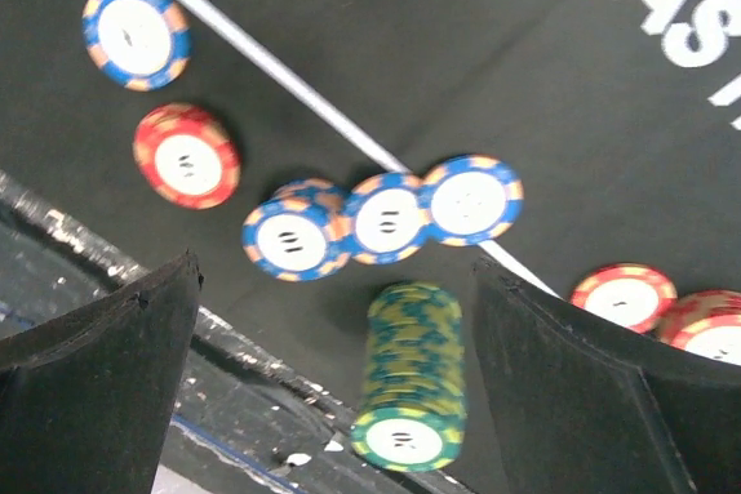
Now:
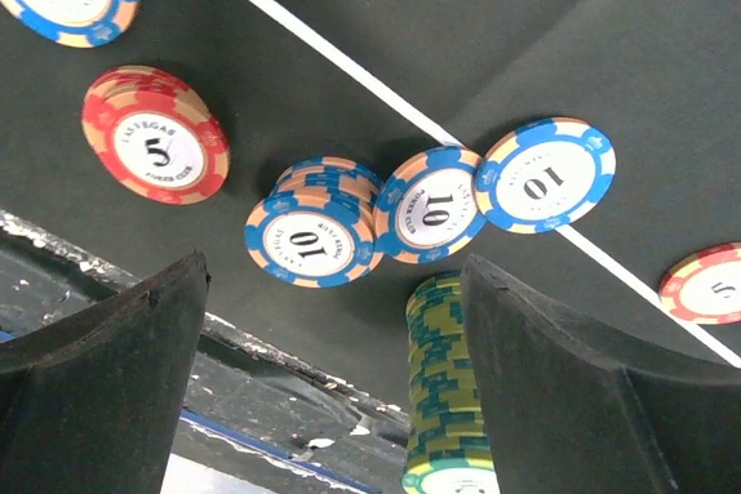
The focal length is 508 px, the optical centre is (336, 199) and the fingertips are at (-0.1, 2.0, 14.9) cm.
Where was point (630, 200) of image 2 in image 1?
[536, 223]
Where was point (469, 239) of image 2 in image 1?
[414, 247]
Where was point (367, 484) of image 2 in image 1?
out of view
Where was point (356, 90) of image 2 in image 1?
[333, 128]
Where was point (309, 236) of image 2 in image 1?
[291, 235]
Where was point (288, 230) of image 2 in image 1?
[276, 229]
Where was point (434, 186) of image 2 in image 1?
[385, 201]
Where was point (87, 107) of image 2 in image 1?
[139, 131]
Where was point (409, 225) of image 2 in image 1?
[367, 231]
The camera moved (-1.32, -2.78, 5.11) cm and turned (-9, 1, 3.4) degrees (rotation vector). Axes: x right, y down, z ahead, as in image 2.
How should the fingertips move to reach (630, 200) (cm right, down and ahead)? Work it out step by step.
In image 1: (536, 223)
Lens distortion: small
Without the rotation = (536, 223) rotated by (9, -1, -3.4) degrees = (526, 131)
Parallax in x = 526 - 630 = -104 px
Pixels from centre = 526 - 336 = 190 px
Depth = (focal length * move right - pixels from centre * move ahead) / parallax = (508 * (-1.32) - 190 * 5.11) / (-104) = (-670.56 - 970.9) / (-104) = -1641.46 / (-104) = 15.8 cm
Right of the camera ~ 9.3 cm
Down from the camera ~ 0.0 cm
From the fingertips = (right, down, depth) - fingertips = (9.3, 0.0, 15.8) - (-0.1, 2.0, 14.9) = (9.4, -2.0, 0.9) cm
Is that point where the fingertips would close? no
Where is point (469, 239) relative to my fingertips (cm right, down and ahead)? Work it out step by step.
In image 1: (414, 247)
Lens distortion: small
Without the rotation = (414, 247) rotated by (9, -1, -3.4) degrees = (405, 163)
Parallax in y = 163 - 239 = -76 px
Pixels from centre = 163 - 199 = -36 px
Depth = (focal length * move down - pixels from centre * move ahead) / parallax = (508 * (-2.78) - (-36) * 5.11) / (-76) = (-1412.24 - (-183.96)) / (-76) = -1228.28 / (-76) = 16.2 cm
Right of the camera = (x - centre x) * depth / focal length = (469 - 336) * 16.2 / 508 = 4.2 cm
Down from the camera = (y - centre y) * depth / focal length = (239 - 199) * 16.2 / 508 = 1.3 cm
From the fingertips = (right, down, depth) - fingertips = (4.2, 1.3, 16.2) - (-0.1, 2.0, 14.9) = (4.3, -0.7, 1.3) cm
Is that point where the fingertips would close? maybe
